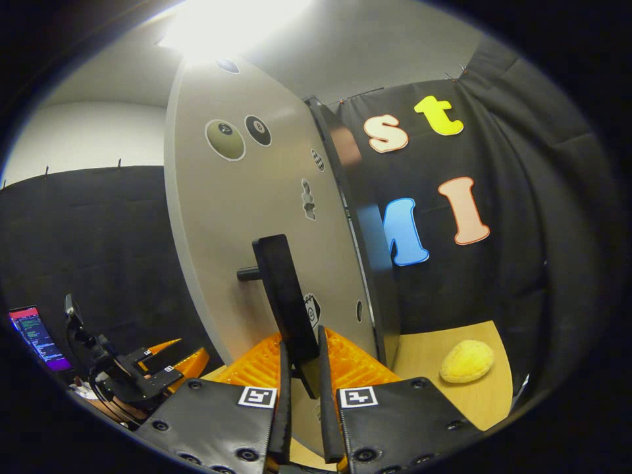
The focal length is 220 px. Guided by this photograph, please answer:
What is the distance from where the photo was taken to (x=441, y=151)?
75.7 cm

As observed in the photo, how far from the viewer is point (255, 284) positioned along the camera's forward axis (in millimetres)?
147

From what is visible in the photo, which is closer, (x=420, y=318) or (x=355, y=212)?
(x=355, y=212)

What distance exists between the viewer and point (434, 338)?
0.654 metres

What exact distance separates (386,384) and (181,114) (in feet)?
0.731

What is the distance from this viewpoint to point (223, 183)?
14.4cm

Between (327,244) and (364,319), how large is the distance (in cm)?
22.4

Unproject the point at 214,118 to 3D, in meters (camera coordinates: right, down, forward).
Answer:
(-0.088, -0.120, 0.143)

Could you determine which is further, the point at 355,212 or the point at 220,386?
the point at 355,212

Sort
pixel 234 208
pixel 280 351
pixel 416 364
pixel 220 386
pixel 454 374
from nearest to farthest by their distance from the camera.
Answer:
1. pixel 220 386
2. pixel 280 351
3. pixel 234 208
4. pixel 454 374
5. pixel 416 364

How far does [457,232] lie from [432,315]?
43.0 cm

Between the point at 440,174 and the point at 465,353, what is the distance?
77.6cm

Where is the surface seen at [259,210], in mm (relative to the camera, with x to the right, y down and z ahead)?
(-49, -26, 177)

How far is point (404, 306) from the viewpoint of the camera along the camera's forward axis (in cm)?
85.5

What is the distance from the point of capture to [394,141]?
847 mm

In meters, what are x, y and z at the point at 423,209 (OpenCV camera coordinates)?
(0.457, -0.133, 0.807)

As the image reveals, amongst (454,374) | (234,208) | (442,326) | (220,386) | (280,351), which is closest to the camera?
(220,386)

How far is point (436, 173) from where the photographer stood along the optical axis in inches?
30.49

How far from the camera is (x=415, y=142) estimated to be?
80.7 centimetres

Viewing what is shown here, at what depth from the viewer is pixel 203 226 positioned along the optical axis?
0.391ft

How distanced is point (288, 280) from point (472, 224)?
905 mm

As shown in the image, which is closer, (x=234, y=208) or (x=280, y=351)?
(x=280, y=351)

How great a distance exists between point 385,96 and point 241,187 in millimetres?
1172
